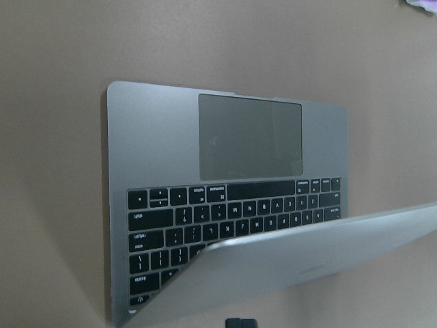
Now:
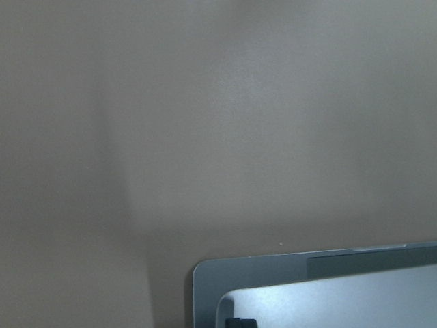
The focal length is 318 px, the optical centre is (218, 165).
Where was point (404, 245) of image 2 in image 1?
[274, 99]
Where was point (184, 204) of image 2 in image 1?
[100, 38]
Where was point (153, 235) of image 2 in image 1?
[74, 58]
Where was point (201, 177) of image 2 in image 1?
[115, 19]
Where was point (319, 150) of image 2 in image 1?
[215, 18]
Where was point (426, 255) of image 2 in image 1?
[290, 109]
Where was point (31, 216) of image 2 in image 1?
out of view
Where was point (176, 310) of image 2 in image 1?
[94, 119]
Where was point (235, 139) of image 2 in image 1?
out of view
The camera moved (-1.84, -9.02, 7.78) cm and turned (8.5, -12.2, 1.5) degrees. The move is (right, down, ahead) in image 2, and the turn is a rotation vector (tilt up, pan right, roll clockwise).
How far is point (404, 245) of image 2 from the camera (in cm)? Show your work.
In image 1: (274, 99)
Lens distortion: small
With the camera's turn undone = (274, 99) rotated by (-8.5, 12.2, -1.5) degrees = (345, 142)
Disparity in y = 142 - 245 = -103 px
Pixels from centre = 142 - 165 = -23 px
Depth = (focal length × move down - pixels from centre × move ahead) / disparity = (318 × (-9.02) - (-23) × 7.78) / (-103) = (-2868.36 - (-178.94)) / (-103) = -2689.42 / (-103) = 26.1 cm
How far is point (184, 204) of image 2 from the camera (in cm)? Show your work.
In image 1: (100, 38)
Lens distortion: small
With the camera's turn undone = (100, 38) rotated by (-8.5, 12.2, -1.5) degrees = (174, 97)
Disparity in y = 97 - 204 = -107 px
Pixels from centre = 97 - 165 = -68 px
Depth = (focal length × move down - pixels from centre × move ahead) / disparity = (318 × (-9.02) - (-68) × 7.78) / (-107) = (-2868.36 - (-529.04)) / (-107) = -2339.32 / (-107) = 21.9 cm
